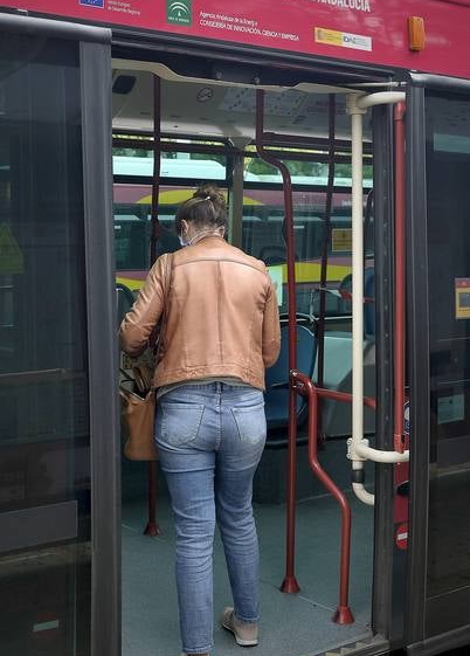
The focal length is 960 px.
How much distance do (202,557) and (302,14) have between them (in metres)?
1.98

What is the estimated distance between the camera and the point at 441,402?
151 inches

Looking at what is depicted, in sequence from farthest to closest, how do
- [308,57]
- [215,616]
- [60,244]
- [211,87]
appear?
[211,87]
[215,616]
[308,57]
[60,244]

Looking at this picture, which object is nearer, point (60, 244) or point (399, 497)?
point (60, 244)

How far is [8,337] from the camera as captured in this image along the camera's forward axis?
2.69 m

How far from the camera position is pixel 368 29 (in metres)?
3.59

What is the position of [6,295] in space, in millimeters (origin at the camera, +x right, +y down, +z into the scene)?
(-643, -92, 2676)

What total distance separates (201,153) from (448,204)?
218 centimetres

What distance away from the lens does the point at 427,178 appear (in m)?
3.76

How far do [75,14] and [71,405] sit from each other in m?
1.14

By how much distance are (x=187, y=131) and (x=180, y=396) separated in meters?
2.47

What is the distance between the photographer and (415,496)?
12.4 ft

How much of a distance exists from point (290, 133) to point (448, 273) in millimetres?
2023

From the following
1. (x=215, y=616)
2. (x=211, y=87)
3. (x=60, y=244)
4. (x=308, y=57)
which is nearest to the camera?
(x=60, y=244)

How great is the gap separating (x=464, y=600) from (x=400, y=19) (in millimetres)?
2328

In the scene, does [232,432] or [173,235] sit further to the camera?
[173,235]

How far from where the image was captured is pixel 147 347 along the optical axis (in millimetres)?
3775

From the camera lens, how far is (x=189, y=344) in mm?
3495

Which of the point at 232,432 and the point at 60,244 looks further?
the point at 232,432

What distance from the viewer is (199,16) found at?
3.06m

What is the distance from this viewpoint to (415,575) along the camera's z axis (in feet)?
12.5

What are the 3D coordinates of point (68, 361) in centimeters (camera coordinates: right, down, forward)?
(-49, 10, 281)

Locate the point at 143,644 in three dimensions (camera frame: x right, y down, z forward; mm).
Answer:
(-362, 1248, 3790)
